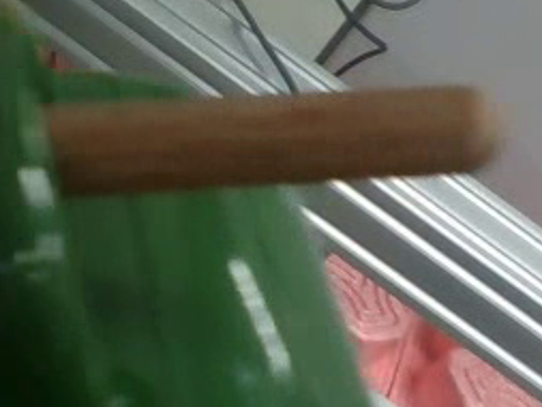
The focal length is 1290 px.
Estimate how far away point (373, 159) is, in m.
0.13
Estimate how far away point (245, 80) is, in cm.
68.5
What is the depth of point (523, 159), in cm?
88.0
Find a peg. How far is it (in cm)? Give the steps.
Location: (266, 140)
Edges: (53, 152), (498, 126)
Size in pixels = √((498 − 53)² + (152 − 126)²) = 446 px
Actual size ≈ 4.4 cm
Distance from the camera = focal length × actual size ÷ size in pixels = 1290 × 4.4 ÷ 446 = 12.7 cm
